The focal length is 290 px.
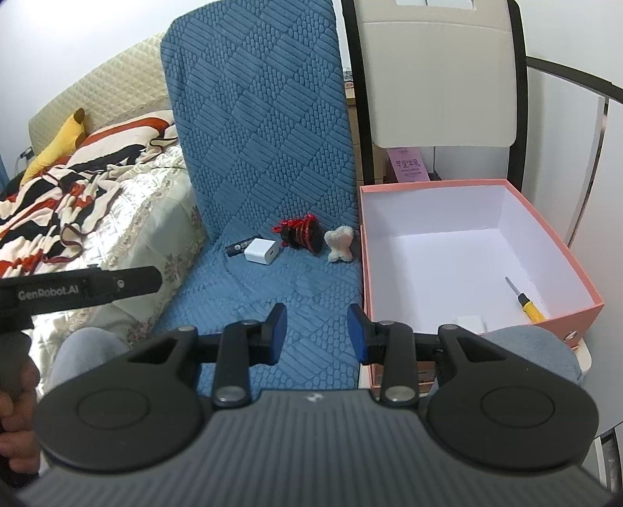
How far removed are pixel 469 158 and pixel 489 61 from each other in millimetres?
583

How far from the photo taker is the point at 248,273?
0.550 m

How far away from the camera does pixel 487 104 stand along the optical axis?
0.418 metres

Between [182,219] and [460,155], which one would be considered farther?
[460,155]

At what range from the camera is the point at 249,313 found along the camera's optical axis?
458 mm

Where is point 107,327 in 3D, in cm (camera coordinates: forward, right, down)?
(34.2, -33.1, 13.7)

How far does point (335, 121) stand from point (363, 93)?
2.79 inches

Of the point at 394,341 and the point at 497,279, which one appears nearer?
the point at 394,341

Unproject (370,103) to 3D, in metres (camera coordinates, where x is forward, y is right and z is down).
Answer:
(0.455, 0.086, -0.237)

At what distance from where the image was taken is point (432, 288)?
446mm

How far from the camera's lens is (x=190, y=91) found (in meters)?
0.472

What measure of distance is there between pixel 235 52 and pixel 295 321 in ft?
1.577

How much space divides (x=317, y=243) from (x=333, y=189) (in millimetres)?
110

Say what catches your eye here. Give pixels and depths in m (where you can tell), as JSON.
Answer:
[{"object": "pink box", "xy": [576, 308]}, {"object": "striped blanket", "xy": [70, 183]}, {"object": "yellow screwdriver", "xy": [527, 300], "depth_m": 0.363}]

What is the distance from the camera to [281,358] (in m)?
0.384

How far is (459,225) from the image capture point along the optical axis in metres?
0.539

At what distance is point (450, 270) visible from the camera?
468 mm

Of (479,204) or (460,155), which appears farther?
(460,155)
